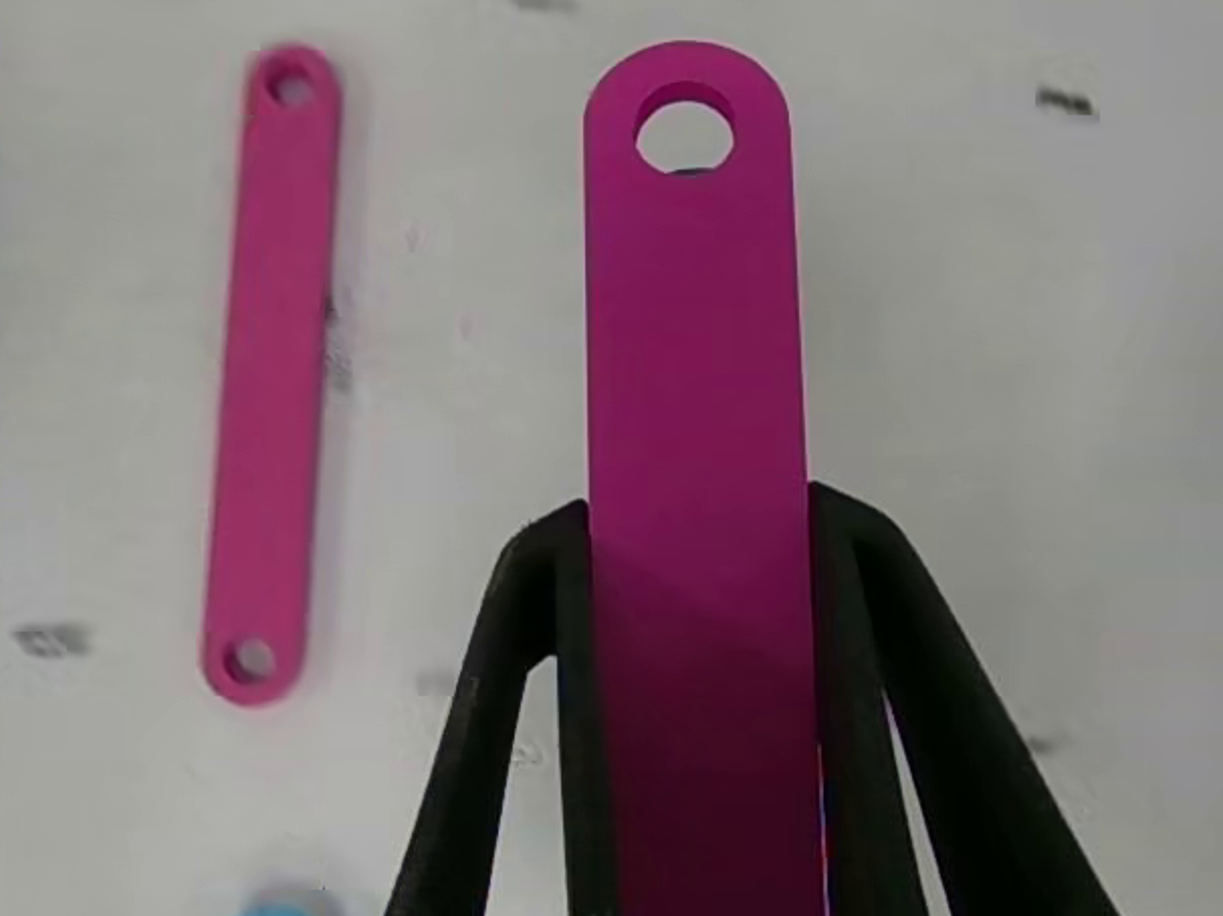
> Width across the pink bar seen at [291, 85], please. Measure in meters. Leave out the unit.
0.018
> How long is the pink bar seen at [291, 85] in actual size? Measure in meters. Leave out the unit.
0.128
